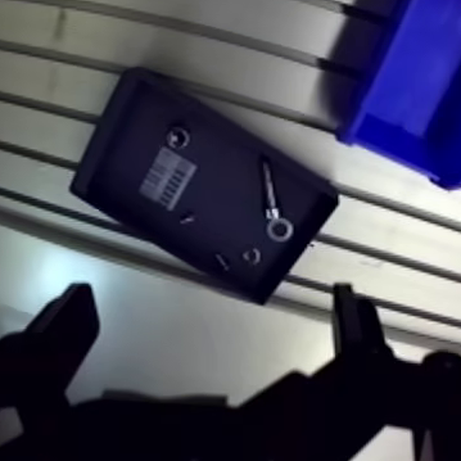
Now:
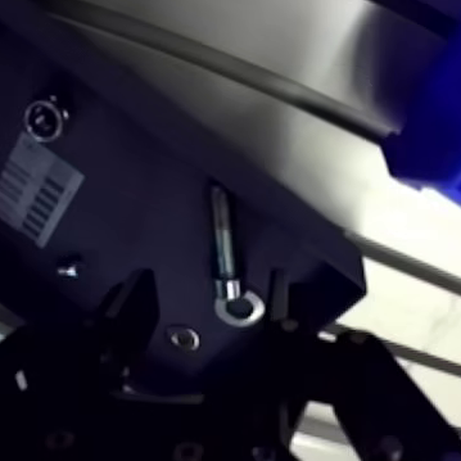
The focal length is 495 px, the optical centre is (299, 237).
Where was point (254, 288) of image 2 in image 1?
[287, 216]
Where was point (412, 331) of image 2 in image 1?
[378, 239]
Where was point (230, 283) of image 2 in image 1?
[273, 210]
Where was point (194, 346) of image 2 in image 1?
[257, 259]
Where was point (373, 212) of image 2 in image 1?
[341, 169]
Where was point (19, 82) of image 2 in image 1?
[161, 122]
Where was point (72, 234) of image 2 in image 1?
[189, 199]
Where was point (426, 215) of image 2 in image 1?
[369, 167]
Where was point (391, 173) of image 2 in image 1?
[336, 139]
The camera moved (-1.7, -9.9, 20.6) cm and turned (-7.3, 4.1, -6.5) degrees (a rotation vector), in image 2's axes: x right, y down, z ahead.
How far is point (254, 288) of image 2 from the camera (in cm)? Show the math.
Match in image 1: (287, 216)
Lens distortion: small
Without the rotation = (287, 216) rotated by (7.3, -4.1, 6.5) degrees = (257, 149)
Disparity in y = 149 - 288 = -139 px
Pixels from centre = 149 - 237 = -88 px
Depth = (focal length · move down - pixels from centre · move ahead) / disparity = (495 · (-9.9) - (-88) · 20.6) / (-139) = (-4900.5 - (-1812.8)) / (-139) = -3087.7 / (-139) = 22.2 cm
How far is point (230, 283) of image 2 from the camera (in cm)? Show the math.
Match in image 1: (273, 210)
Lens distortion: small
Without the rotation = (273, 210) rotated by (7.3, -4.1, 6.5) degrees = (244, 141)
Disparity in y = 141 - 283 = -142 px
Pixels from centre = 141 - 237 = -96 px
Depth = (focal length · move down - pixels from centre · move ahead) / disparity = (495 · (-9.9) - (-96) · 20.6) / (-142) = (-4900.5 - (-1977.6)) / (-142) = -2922.9 / (-142) = 20.6 cm
